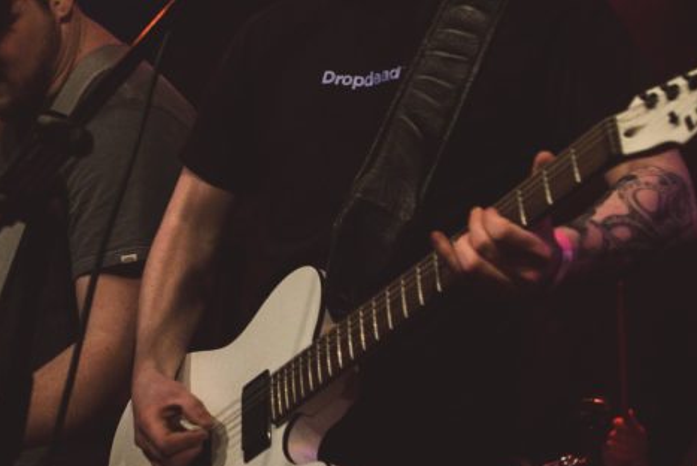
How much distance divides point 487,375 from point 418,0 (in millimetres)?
771

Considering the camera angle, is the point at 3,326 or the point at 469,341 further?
the point at 3,326

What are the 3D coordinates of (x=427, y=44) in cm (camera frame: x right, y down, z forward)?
(14, -34, 248)

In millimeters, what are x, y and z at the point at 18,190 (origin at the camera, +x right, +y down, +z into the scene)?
(-517, -65, 2084)

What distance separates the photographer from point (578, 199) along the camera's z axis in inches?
79.1

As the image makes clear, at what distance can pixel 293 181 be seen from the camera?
2.57m

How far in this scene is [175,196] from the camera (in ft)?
9.43

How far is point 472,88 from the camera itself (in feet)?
7.88

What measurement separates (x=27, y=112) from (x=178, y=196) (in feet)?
2.46

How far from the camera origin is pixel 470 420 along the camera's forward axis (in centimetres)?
223

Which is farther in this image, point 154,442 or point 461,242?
point 154,442

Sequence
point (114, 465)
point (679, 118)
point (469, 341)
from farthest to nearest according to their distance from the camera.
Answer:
point (114, 465), point (469, 341), point (679, 118)

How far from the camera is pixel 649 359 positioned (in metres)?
7.45

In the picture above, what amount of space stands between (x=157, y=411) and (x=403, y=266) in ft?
1.90

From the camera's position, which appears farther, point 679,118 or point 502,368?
point 502,368

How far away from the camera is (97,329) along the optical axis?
2943 millimetres

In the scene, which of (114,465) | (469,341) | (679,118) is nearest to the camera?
(679,118)

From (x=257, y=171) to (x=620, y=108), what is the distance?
2.87 ft

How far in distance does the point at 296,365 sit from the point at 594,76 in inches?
27.3

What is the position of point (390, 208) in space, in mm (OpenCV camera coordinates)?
(70, -42, 2329)

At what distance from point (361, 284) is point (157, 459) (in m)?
0.53

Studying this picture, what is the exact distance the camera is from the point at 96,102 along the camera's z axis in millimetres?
2165

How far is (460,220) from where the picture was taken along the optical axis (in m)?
2.36
